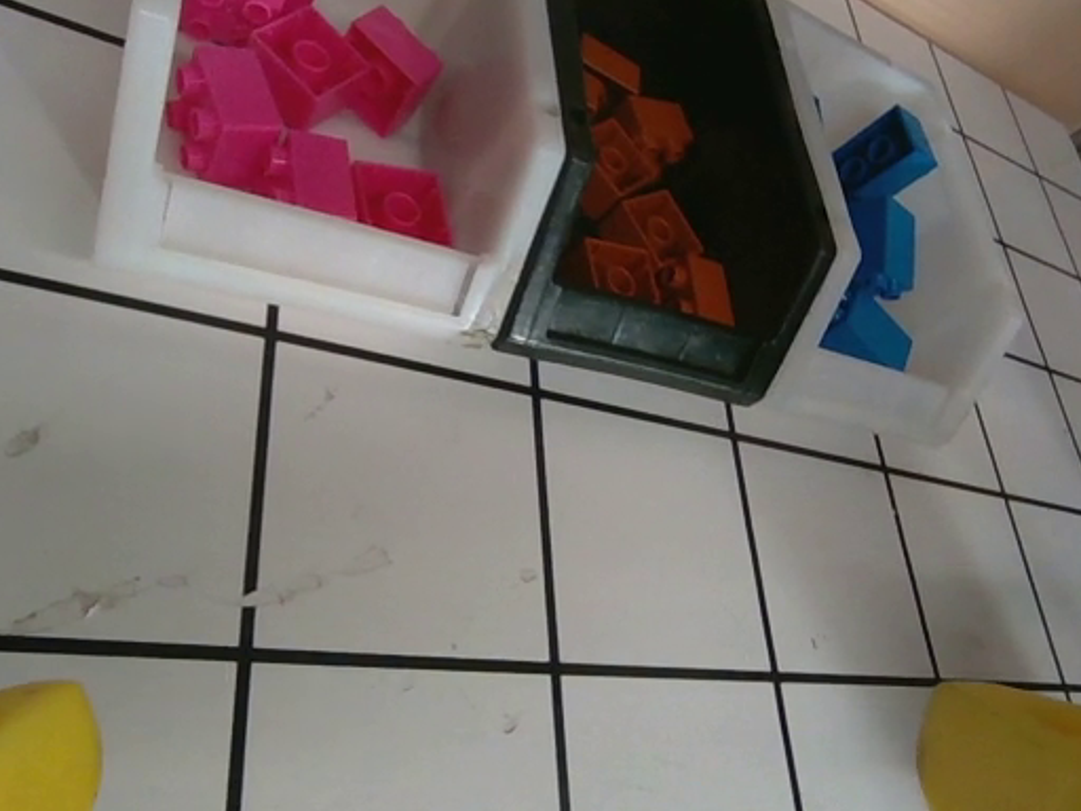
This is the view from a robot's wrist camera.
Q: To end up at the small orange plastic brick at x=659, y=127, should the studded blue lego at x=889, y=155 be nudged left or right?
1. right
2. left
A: 2
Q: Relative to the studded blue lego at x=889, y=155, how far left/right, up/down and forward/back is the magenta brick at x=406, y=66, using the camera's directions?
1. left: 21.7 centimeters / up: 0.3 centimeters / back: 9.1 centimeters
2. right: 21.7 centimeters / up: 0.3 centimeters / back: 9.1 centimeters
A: 1
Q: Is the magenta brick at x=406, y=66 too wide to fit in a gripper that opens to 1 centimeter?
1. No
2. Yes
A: 2
